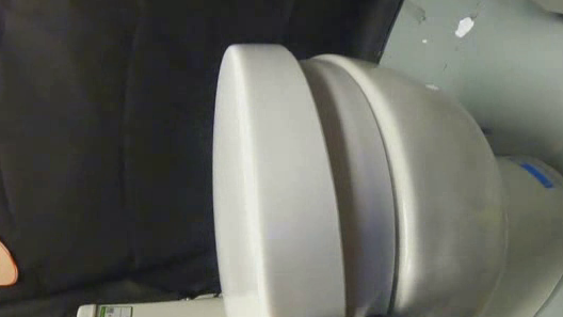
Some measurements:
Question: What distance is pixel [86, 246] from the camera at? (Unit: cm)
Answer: 111.5cm

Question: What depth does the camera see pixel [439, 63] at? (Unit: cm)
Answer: 88.1cm

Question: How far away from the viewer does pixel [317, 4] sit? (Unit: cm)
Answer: 105.4cm

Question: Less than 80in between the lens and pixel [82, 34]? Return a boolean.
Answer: true

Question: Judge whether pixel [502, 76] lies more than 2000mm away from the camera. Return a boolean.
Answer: false

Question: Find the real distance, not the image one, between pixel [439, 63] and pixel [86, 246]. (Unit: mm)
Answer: 1401mm

